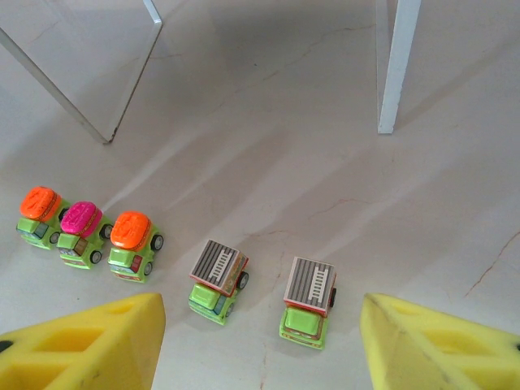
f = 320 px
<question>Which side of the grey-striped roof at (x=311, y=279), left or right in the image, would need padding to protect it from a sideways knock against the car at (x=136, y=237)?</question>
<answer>Left</answer>
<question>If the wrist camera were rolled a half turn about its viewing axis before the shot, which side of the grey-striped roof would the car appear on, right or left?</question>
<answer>Right</answer>
